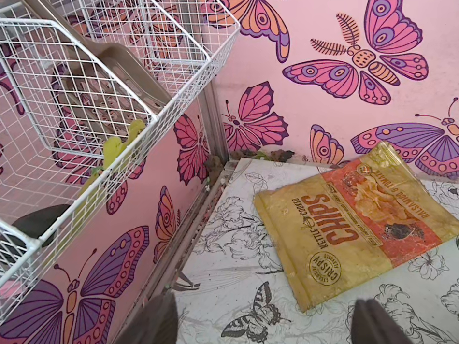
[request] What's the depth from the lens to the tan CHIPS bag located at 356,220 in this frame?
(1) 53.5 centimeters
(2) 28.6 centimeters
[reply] (1) 53.5 centimeters
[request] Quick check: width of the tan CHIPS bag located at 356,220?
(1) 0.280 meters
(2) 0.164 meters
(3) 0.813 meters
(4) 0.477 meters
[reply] (1) 0.280 meters
